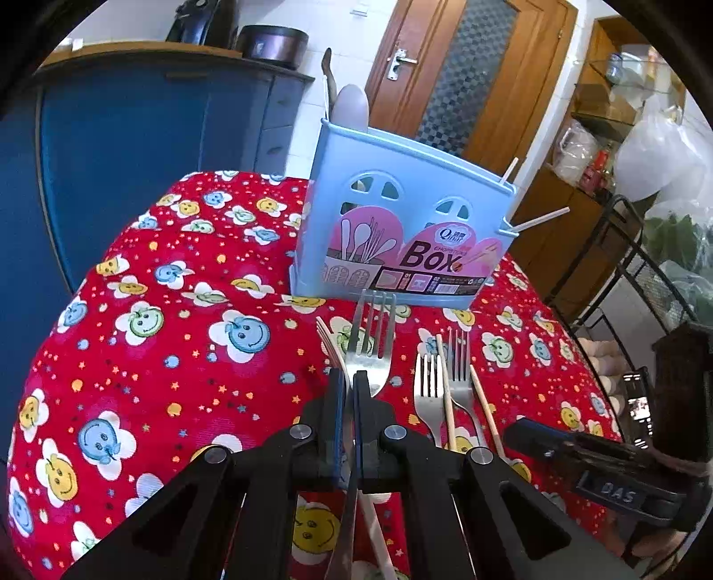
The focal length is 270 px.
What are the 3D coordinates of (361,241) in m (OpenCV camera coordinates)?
(0.007, -0.044, 0.186)

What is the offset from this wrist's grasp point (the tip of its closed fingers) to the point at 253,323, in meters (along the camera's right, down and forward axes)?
(-0.064, -0.023, 0.043)

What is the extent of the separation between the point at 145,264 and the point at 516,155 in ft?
5.045

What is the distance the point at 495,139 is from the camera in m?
1.048

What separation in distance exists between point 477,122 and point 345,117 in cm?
133.4

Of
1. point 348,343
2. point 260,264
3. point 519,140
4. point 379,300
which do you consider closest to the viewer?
point 348,343

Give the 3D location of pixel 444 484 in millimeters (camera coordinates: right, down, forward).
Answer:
(24, 46, 58)

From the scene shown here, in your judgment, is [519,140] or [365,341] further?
[519,140]

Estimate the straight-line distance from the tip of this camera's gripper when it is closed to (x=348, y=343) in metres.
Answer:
0.051

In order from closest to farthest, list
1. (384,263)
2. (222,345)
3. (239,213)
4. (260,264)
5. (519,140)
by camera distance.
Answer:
(222,345) → (384,263) → (260,264) → (239,213) → (519,140)

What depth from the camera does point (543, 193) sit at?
3.064ft

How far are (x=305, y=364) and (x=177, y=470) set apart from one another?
0.342 feet

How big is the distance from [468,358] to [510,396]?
54mm

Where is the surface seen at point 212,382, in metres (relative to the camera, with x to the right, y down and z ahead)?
(-0.083, 0.046, 0.145)

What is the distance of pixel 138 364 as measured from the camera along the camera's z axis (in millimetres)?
130

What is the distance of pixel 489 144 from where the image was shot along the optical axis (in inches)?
42.30

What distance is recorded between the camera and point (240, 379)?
0.153 metres

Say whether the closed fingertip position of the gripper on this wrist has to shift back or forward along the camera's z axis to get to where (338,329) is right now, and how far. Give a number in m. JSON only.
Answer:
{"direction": "forward", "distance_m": 0.061}

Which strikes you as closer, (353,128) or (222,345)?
(353,128)

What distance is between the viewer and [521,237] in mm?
1062

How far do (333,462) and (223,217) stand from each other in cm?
29.9

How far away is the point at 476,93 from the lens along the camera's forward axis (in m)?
0.920

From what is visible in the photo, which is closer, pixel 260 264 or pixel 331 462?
pixel 331 462

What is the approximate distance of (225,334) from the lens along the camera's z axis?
162 mm

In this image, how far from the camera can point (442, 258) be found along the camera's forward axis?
20.8 cm

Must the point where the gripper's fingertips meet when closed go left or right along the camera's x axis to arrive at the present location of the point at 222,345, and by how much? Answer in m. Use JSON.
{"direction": "left", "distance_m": 0.080}

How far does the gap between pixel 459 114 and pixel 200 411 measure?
1.451 m
